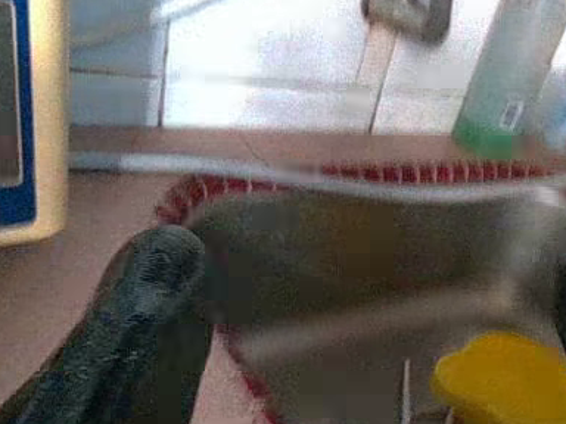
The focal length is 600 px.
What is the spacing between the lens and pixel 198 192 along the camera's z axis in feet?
1.234

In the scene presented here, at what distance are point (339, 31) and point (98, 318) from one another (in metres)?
0.423

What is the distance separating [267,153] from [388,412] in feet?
0.695

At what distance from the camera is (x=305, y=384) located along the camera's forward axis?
43.8 centimetres

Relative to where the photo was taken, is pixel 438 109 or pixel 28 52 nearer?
pixel 28 52

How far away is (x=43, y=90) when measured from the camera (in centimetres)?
22.7

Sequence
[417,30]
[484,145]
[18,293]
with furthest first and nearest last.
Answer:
[484,145]
[417,30]
[18,293]

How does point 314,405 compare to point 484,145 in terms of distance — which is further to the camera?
point 484,145

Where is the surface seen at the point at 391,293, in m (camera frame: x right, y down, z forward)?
(0.095, 0.071, 0.509)

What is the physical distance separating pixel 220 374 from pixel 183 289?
0.166m

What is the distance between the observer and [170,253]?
0.301 feet

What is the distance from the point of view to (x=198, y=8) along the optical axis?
406 millimetres

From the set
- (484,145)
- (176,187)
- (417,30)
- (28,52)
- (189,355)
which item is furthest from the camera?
(484,145)

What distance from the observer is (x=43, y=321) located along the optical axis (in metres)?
0.247

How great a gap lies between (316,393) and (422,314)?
0.466 ft

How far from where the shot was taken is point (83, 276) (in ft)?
0.907

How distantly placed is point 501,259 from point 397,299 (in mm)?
116

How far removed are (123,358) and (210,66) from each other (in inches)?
15.02

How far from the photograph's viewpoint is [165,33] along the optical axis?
40.3 centimetres

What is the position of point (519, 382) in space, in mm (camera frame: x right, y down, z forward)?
(178, 128, 424)

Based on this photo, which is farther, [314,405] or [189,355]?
[314,405]

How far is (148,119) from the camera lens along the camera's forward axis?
427 mm

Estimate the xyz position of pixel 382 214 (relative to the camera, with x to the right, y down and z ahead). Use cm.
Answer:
(7.7, 0.2, 45.7)
